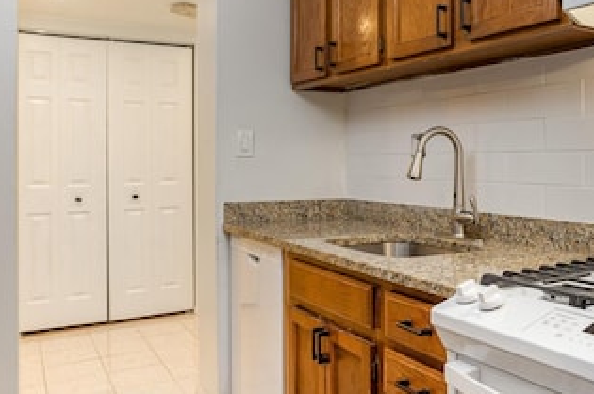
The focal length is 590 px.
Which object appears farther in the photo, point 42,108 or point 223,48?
point 42,108

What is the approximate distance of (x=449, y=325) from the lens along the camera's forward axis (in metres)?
1.15

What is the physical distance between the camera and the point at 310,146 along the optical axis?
9.70 ft

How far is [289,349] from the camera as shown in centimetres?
219

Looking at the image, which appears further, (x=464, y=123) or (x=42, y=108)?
(x=42, y=108)

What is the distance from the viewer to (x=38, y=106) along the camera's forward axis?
4.35 m

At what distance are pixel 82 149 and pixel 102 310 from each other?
3.77ft

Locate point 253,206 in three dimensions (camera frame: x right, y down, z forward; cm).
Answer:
(-19, 4, 283)

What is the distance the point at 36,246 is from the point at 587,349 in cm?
415

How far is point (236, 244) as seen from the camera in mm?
2710

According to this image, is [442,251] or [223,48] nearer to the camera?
[442,251]

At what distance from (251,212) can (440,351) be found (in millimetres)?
1598

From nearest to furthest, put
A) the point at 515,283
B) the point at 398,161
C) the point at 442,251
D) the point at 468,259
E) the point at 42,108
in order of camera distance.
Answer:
the point at 515,283 → the point at 468,259 → the point at 442,251 → the point at 398,161 → the point at 42,108

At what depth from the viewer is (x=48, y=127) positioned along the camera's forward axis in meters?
4.38

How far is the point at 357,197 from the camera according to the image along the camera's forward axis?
115 inches

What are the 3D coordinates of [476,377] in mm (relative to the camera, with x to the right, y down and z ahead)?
(339, 340, 1097)

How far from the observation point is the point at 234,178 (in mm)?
2793

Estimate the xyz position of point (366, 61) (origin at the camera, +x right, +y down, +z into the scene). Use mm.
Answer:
(276, -529, 2274)

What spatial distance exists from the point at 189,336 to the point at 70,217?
3.90ft

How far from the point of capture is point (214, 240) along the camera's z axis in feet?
9.18

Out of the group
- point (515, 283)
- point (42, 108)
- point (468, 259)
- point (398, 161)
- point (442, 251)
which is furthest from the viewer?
point (42, 108)

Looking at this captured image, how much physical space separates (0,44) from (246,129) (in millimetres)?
986

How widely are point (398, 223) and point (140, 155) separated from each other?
8.56 ft
